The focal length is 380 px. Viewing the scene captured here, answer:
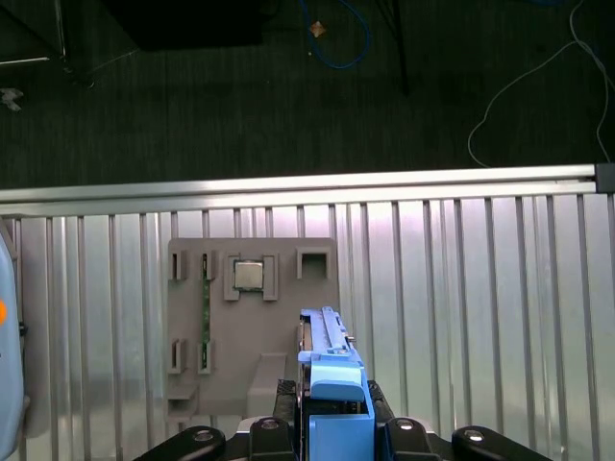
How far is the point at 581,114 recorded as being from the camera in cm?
133.0

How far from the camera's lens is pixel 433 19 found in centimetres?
133.2

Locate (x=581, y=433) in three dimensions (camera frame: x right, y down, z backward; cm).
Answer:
(34.3, 24.9, -47.1)

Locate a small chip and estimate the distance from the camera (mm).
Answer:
(250, 276), 454 mm

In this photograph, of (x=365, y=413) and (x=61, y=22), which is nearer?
(x=365, y=413)

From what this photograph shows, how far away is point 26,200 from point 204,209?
8.99 inches

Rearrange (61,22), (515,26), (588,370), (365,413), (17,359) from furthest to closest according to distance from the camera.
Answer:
(515,26) → (61,22) → (588,370) → (17,359) → (365,413)

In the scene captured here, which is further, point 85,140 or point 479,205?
point 85,140

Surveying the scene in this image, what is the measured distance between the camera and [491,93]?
4.346ft

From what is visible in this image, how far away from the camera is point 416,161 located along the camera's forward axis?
131.0 cm

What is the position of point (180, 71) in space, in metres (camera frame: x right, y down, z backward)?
(-0.442, -0.567, -1.310)

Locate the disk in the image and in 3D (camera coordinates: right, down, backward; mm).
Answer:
(326, 355), at (7, 44, -137)

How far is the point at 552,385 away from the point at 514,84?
1197 millimetres

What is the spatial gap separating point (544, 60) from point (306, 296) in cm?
139.8

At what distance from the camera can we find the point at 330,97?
1.313 meters

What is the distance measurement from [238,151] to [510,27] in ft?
3.483

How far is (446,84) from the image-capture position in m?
1.322

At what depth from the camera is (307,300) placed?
46.5 centimetres

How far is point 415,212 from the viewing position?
0.480m
